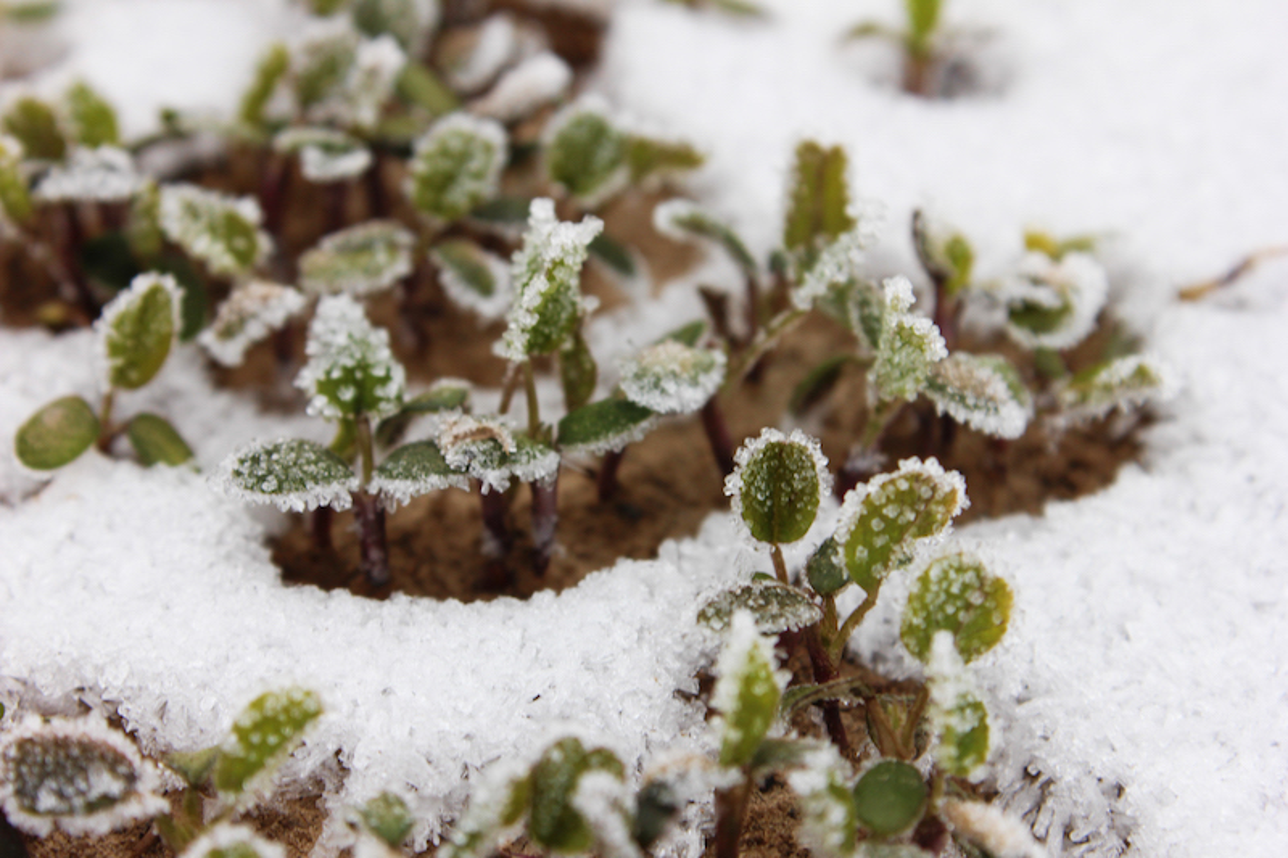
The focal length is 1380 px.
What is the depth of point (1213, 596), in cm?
15.1
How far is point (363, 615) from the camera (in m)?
0.149
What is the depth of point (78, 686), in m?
0.143
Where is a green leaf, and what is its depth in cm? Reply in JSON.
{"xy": [895, 517], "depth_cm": 13.6}
